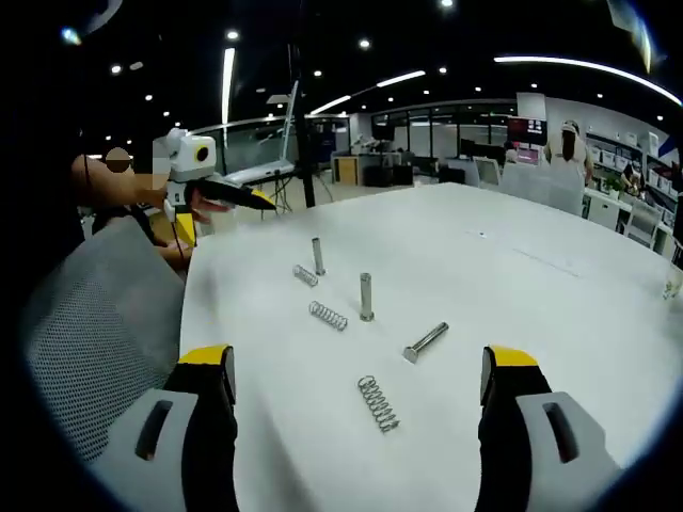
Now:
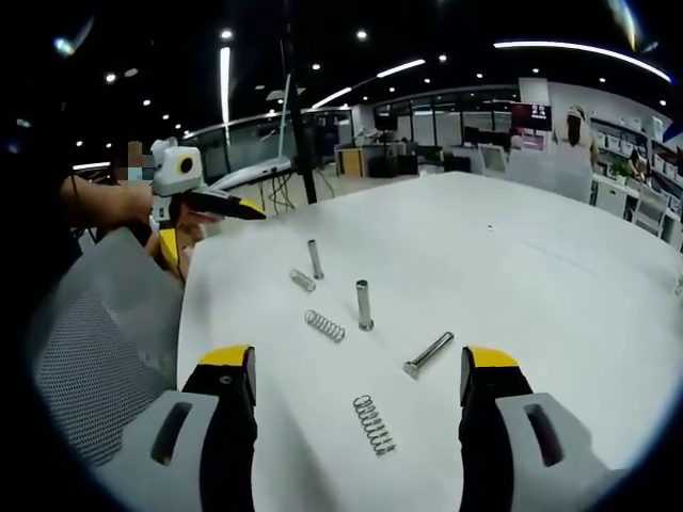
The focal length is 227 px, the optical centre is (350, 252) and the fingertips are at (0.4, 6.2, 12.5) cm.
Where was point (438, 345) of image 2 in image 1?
[435, 333]
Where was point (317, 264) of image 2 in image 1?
[319, 261]
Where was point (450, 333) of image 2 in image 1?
[446, 323]
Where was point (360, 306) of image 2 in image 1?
[362, 298]
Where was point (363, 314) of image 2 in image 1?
[365, 305]
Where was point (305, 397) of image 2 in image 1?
[311, 380]
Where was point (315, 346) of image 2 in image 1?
[319, 334]
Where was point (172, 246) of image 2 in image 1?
[189, 229]
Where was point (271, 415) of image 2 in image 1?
[277, 397]
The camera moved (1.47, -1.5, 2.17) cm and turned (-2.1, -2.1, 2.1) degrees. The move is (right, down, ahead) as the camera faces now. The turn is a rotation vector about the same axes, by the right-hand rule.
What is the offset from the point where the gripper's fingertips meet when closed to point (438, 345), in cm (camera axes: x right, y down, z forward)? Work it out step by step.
Same point in image 1: (435, 333)
Lens distortion: too large to triangulate
Estimated depth: about 19.1 cm
Right of the camera: about 8.4 cm
Down from the camera: about 8.9 cm
From the fingertips = (right, down, depth) - fingertips = (8.4, 8.9, 19.1) - (0.4, 6.2, 12.5) = (8.0, 2.7, 6.6) cm
Between the fingers? no
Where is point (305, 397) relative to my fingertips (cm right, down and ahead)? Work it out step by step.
Same point in image 1: (311, 380)
Lens distortion: too large to triangulate
Estimated depth: about 16.4 cm
Right of the camera: about -3.9 cm
Down from the camera: about 12.6 cm
From the fingertips = (right, down, depth) - fingertips = (-3.9, 12.6, 16.4) - (0.4, 6.2, 12.5) = (-4.3, 6.4, 3.9) cm
Between the fingers? no
